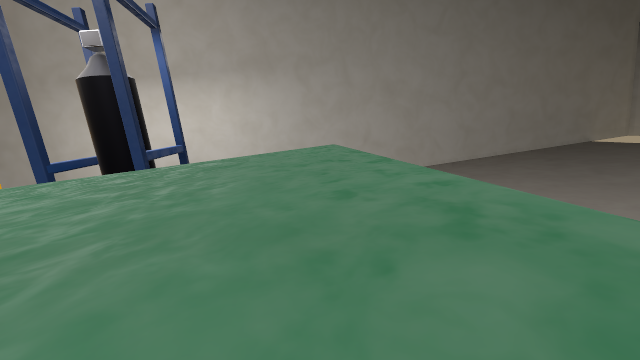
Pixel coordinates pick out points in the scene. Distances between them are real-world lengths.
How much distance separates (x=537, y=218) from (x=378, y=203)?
102 mm

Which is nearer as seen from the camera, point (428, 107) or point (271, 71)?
point (271, 71)

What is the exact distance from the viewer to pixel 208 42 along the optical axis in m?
3.815

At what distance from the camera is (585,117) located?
16.422ft

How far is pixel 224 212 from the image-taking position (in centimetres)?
25.7

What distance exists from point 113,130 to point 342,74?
3181 millimetres

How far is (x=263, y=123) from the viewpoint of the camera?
4121 millimetres

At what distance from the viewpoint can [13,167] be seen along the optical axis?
370.1 cm

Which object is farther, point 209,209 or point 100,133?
point 100,133

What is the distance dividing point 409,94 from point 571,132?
3192mm

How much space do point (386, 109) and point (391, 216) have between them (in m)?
4.451

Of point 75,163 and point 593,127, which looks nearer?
point 75,163

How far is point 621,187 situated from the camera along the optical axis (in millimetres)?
2606

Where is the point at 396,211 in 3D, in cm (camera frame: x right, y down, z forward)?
(5.6, 2.3, 20.4)

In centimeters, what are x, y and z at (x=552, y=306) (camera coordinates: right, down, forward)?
(7.8, 4.3, 9.4)

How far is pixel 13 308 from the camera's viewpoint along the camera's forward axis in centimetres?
13.5

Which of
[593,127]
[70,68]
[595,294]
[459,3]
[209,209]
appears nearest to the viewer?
[595,294]

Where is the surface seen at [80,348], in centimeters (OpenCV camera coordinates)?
(-8.7, 6.1, 10.2)

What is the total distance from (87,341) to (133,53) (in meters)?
4.636

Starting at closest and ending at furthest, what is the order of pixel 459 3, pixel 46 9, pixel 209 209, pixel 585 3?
pixel 209 209 < pixel 46 9 < pixel 459 3 < pixel 585 3

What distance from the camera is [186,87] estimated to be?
386.9cm

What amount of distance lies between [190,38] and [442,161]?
4.224 meters

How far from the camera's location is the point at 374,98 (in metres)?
4.324
